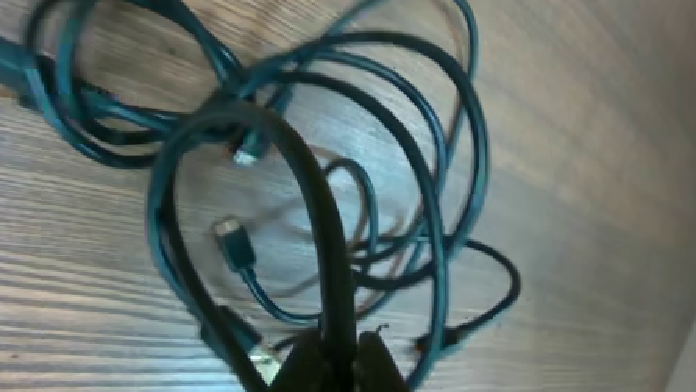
Q1. Nearer to camera: point (8, 322), or point (688, 7)? Return JSON.
A1. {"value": "point (8, 322)"}

Q2. Measure how far point (35, 21) and point (403, 197) are from each other. [cm] A rough figure will do. Return JSON.
A2. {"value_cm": 23}

Q3. In this image, which is closer: point (35, 21) or point (553, 58)? Return JSON.
A3. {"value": "point (35, 21)"}

Q4. Measure point (316, 316) to point (41, 202), straight line. [cm] A rough figure will do. Return JSON.
A4. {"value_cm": 17}

Q5. What's the distance to point (41, 202) from the camera position? [cm] A rough figure will do. Return JSON.
A5. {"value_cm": 21}

Q6. How far away from the viewer does point (403, 197) sit? [cm] A rough figure will do. Return JSON.
A6. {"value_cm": 35}

Q7. Depth to point (316, 316), please. [cm] A rough figure will do. Return JSON.
A7. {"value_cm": 32}

Q8. Between point (553, 58) and point (688, 7), how far is it? [cm] A rough figure will do. Return JSON.
A8. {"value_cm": 24}

